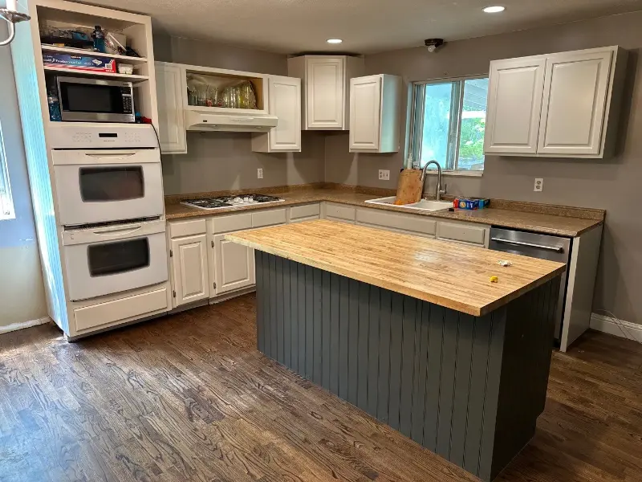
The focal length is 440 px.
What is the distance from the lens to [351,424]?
232cm

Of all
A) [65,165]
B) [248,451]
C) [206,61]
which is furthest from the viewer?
[206,61]

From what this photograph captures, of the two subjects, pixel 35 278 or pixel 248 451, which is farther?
pixel 35 278

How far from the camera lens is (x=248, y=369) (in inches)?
113

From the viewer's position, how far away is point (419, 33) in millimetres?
3689

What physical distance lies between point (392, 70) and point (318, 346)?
10.1ft

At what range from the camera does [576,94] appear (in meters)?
3.03

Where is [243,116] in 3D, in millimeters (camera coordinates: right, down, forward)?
(-681, -1090, 3896)

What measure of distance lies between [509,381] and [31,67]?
10.7ft

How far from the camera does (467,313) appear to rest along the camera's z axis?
5.56 ft

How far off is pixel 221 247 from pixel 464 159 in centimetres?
237

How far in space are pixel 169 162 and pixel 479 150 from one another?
2.82m

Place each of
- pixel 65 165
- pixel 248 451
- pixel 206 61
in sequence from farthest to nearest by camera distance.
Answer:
pixel 206 61
pixel 65 165
pixel 248 451

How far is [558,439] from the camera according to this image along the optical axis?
7.29 feet

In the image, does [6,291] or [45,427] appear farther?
[6,291]

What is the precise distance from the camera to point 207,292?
387cm

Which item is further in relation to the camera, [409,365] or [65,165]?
[65,165]

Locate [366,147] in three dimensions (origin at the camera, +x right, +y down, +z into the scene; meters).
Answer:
(0.46, -0.94, 4.47)

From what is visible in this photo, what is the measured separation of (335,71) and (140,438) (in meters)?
3.67

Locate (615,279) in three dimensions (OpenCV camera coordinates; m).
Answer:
(2.24, 0.29, 3.38)

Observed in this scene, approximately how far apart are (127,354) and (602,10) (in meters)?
4.01

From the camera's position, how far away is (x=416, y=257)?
7.27 feet

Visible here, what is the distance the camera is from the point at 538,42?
3479 mm
